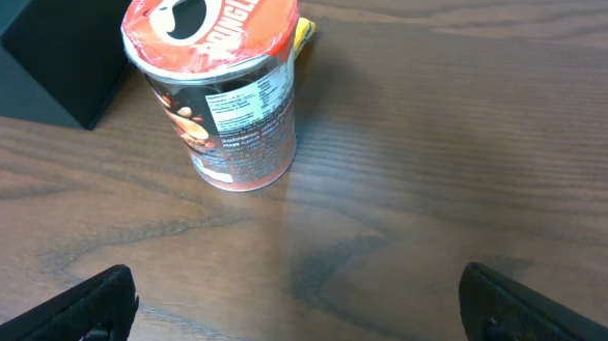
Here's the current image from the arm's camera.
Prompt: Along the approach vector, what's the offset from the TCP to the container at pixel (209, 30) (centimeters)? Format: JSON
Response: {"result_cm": 5.9}

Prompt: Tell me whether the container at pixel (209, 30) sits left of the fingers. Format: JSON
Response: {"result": true}

